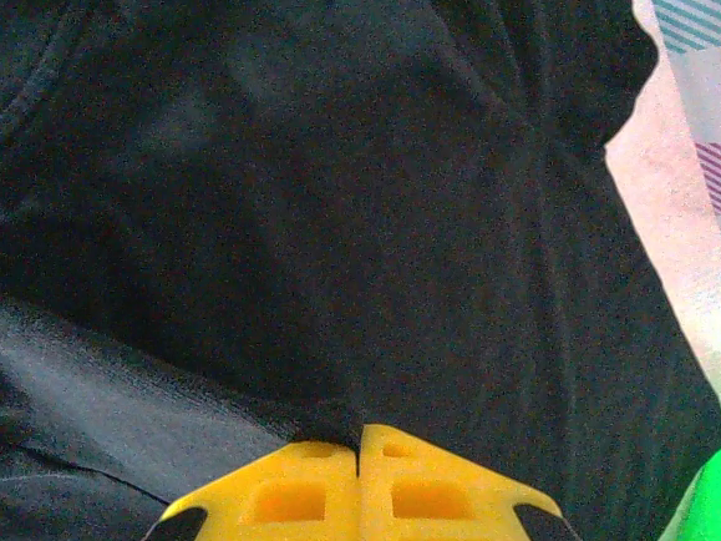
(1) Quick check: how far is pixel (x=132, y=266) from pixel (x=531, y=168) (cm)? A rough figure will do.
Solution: approximately 24 centimetres
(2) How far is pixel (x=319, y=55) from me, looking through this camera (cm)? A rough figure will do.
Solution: approximately 23 centimetres
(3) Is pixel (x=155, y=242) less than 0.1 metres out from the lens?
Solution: nope
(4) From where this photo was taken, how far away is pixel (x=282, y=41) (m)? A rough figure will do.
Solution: approximately 0.22 metres
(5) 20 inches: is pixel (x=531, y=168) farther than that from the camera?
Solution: nope
